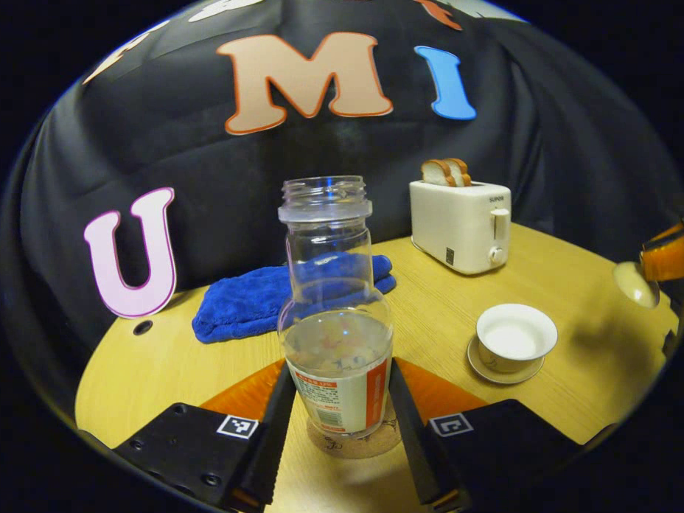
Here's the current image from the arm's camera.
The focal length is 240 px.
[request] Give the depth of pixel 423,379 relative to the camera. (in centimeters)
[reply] Around 10.0 centimeters.
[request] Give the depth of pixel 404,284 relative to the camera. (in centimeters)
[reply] Around 37.7 centimeters.
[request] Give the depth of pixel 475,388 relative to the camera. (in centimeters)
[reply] Around 16.9 centimeters.
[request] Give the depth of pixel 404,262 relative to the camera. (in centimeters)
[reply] Around 45.8 centimeters.
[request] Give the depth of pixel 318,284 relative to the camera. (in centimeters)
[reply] Around 9.1 centimeters.
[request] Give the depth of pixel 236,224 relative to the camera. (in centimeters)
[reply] Around 45.2 centimeters.
